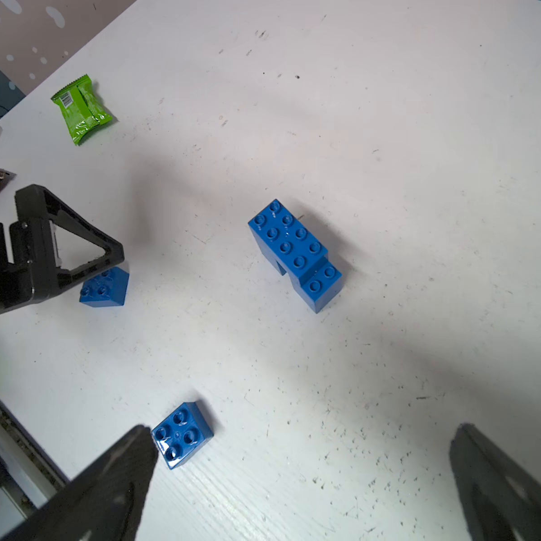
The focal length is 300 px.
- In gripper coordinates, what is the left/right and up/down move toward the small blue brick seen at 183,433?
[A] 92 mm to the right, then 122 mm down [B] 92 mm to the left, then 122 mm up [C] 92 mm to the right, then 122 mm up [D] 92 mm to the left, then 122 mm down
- D
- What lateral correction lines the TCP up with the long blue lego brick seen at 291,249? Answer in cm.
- 1.0 cm to the left
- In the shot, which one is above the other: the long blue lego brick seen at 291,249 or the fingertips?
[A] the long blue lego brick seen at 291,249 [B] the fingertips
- A
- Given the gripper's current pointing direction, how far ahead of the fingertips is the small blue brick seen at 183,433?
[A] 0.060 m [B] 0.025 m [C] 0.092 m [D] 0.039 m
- C
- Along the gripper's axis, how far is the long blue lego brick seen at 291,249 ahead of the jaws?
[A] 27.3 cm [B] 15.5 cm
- B
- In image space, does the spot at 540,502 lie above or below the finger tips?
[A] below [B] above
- A
